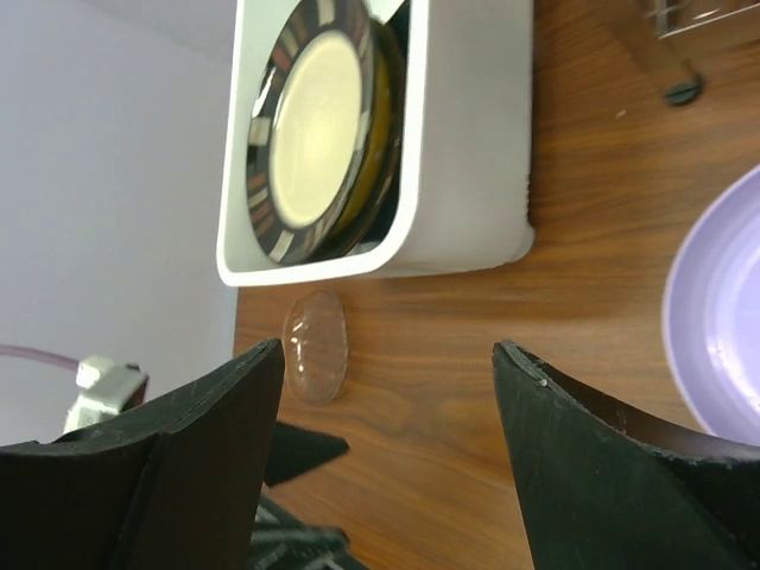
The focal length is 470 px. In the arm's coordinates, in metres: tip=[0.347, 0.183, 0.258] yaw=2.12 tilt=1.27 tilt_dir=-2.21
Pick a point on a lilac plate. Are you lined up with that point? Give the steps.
Lilac plate: pixel (710, 308)
Where the gripper would land if lowered vertically: (669, 371)
Error right in the image ~ 0.031 m
Error up in the image ~ 0.036 m
Image right, in the arm's axes = (cos(yaw), sin(yaw)) = (cos(2.12), sin(2.12)) = (-0.522, 0.853)
Image up, in the arm's axes = (-sin(yaw), cos(yaw)) = (-0.853, -0.522)
Move = error right * image right + error up * image up = 0.031 * (-0.522, 0.853) + 0.036 * (-0.853, -0.522) = (-0.047, 0.008) m
Target = tip + move = (0.347, 0.183) + (-0.047, 0.008) = (0.300, 0.191) m
Distance to move = sqrt((-0.047)**2 + 0.008**2) = 0.048 m
Lined up (within 0.02 m)? 0.048 >= 0.02, so no
